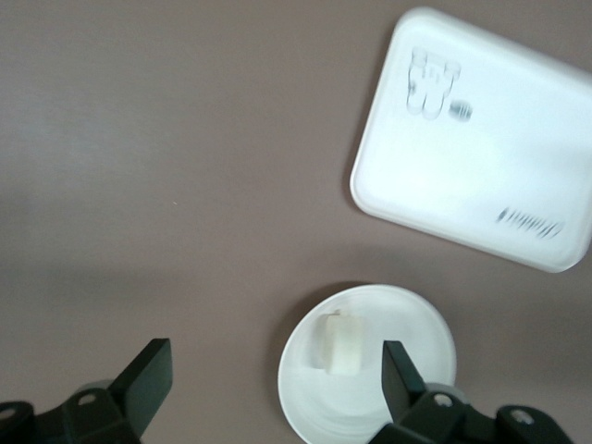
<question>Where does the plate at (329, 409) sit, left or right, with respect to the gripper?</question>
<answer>right</answer>
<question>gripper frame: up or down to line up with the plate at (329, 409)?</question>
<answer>down</answer>
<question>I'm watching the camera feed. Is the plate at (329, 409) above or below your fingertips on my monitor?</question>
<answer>below</answer>
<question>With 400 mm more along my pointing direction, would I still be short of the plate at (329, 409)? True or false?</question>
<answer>false</answer>
